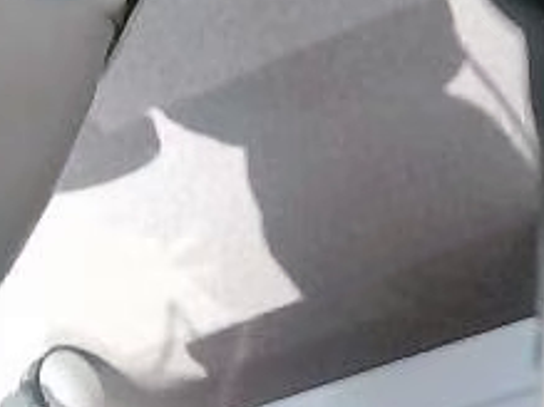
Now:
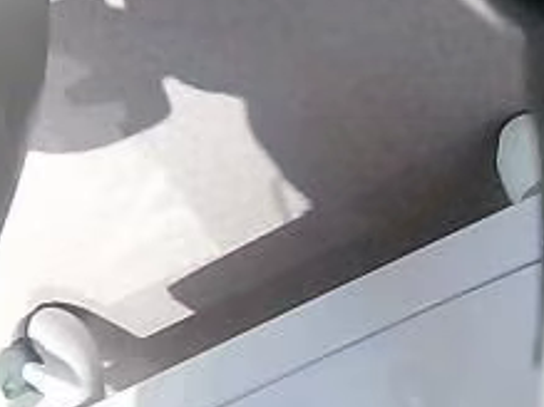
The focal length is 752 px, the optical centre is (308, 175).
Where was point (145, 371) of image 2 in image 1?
out of view
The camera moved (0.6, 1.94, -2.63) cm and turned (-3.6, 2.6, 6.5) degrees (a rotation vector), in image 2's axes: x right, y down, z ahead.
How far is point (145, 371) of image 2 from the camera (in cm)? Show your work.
Same point in image 1: out of view, so can't triangulate
Depth ~ 83.4 cm
